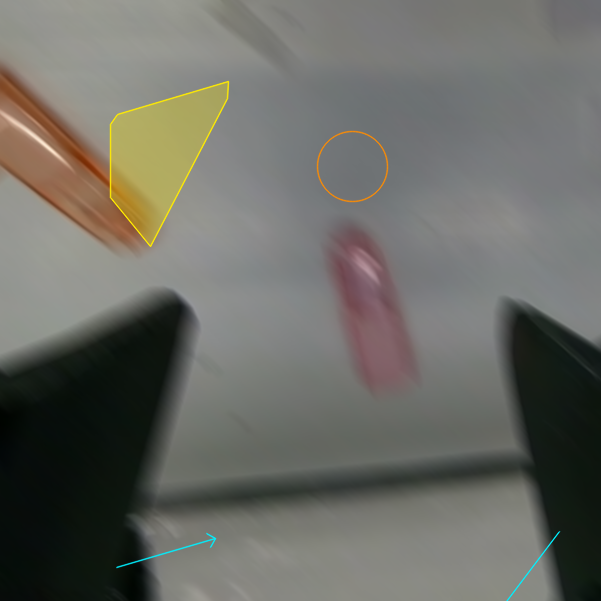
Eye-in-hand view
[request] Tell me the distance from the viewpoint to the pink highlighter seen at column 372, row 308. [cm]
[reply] 27 cm
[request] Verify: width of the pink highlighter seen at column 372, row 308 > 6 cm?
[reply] No
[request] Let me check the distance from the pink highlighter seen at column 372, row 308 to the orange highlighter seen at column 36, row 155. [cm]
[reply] 15 cm
